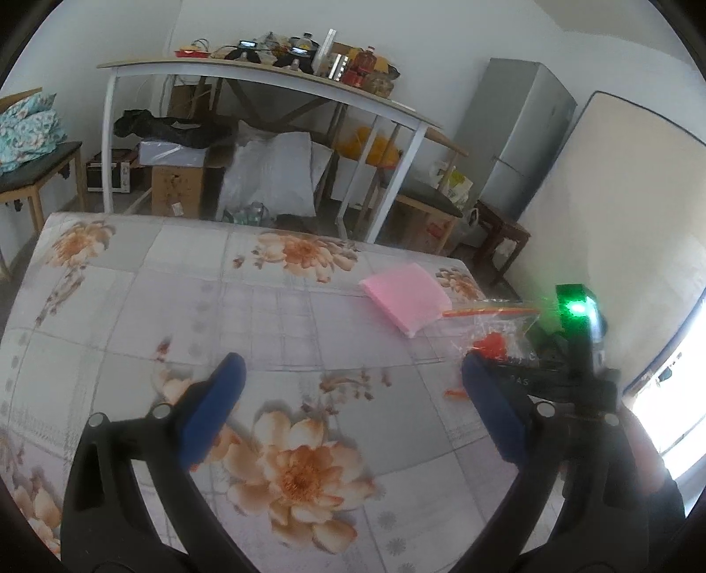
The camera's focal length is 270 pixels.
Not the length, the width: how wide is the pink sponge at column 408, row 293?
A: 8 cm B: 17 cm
A
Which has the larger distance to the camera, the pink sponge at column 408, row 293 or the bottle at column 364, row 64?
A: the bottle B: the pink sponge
A
